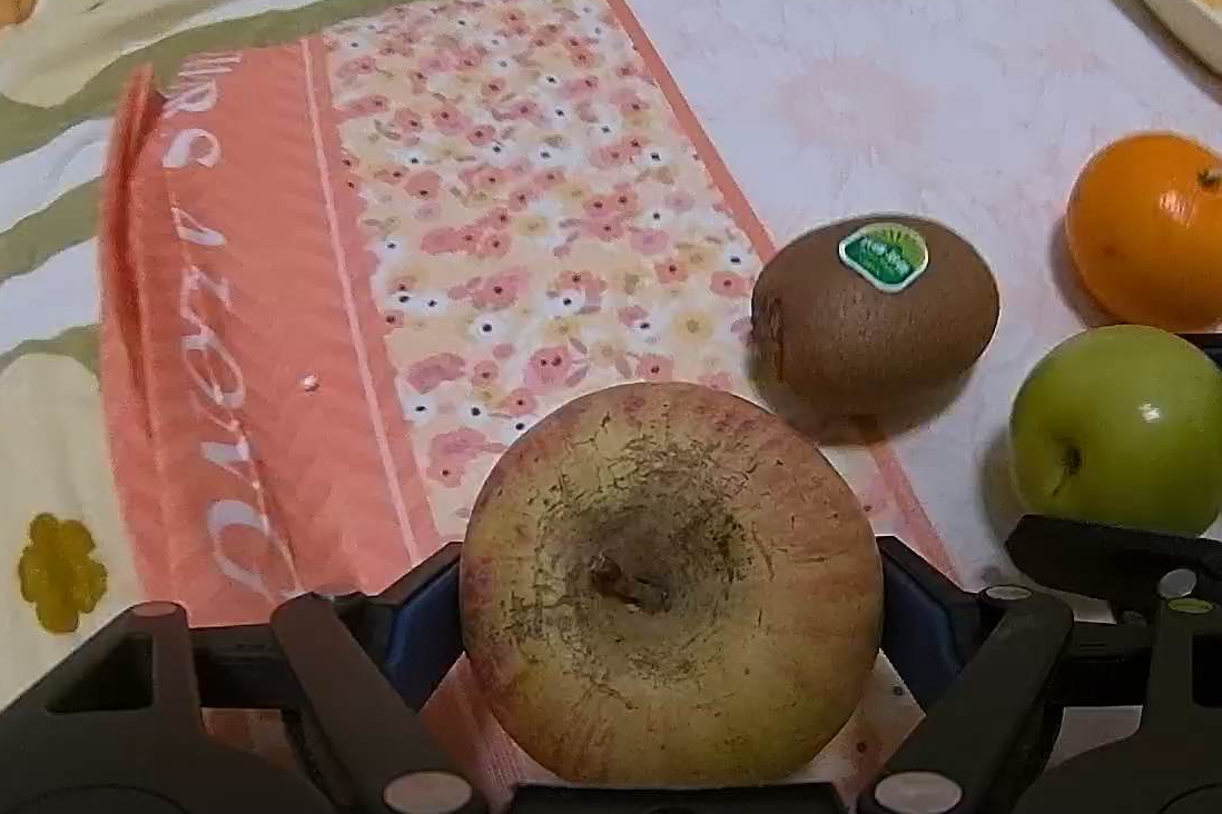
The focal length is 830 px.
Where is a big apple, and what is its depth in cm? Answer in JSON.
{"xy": [673, 587], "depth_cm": 11.5}
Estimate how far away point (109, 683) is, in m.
0.075
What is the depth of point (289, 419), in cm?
19.2
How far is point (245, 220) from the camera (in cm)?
22.1
